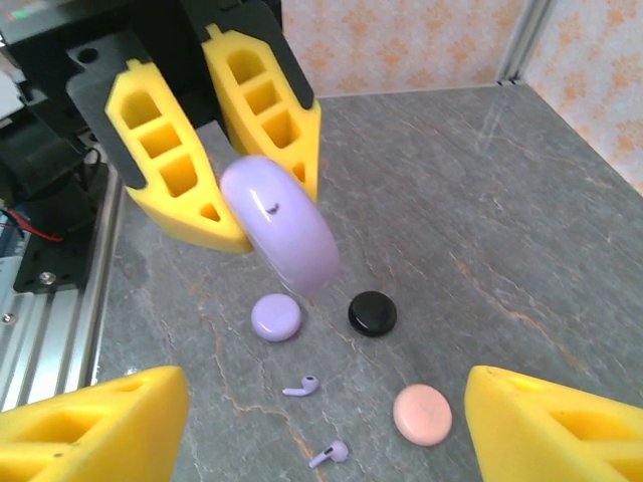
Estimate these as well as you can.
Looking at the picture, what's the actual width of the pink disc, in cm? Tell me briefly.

The pink disc measures 4.9cm across.

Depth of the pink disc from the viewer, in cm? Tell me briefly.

The pink disc sits 33.2cm from the camera.

